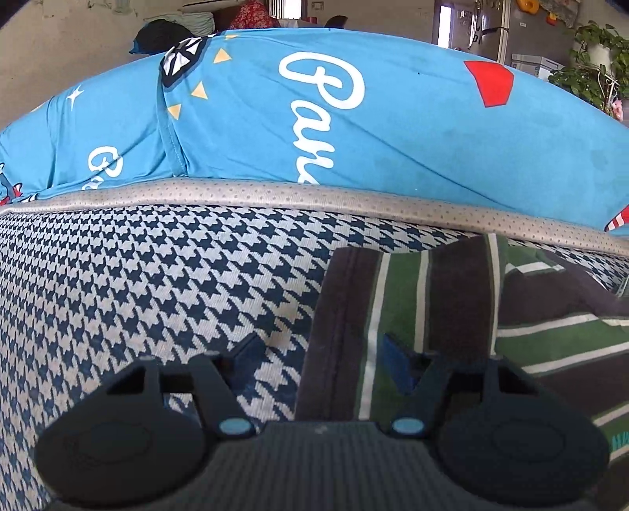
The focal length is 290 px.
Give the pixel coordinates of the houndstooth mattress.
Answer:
[157, 283]

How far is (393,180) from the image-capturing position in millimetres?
278

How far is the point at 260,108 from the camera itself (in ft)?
0.835

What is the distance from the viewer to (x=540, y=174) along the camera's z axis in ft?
0.807

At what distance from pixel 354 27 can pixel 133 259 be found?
13.431 ft

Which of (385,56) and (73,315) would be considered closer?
(73,315)

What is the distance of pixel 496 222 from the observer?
0.259m

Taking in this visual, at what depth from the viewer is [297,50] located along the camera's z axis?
0.744 ft

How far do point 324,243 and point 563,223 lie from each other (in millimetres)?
290

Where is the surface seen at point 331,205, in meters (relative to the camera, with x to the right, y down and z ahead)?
(0.009, -0.060, 0.266)

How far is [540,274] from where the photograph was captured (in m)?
0.178

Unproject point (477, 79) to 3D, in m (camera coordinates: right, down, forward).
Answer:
(0.157, -0.193, 0.217)

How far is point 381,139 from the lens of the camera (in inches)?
10.22

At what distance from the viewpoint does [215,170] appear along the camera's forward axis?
0.949ft

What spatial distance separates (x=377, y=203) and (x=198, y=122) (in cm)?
20.6

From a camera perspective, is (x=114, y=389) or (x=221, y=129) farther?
(x=221, y=129)

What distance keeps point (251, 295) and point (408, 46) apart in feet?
0.906

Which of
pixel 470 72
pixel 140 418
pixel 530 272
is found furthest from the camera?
pixel 470 72
